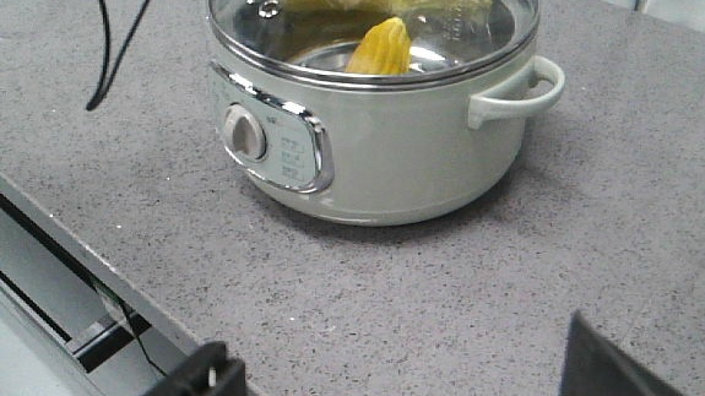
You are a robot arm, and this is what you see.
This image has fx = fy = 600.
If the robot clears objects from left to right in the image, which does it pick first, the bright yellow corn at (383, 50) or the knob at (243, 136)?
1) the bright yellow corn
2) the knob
2
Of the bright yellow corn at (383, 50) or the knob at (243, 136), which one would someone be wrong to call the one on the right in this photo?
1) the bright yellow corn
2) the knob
2
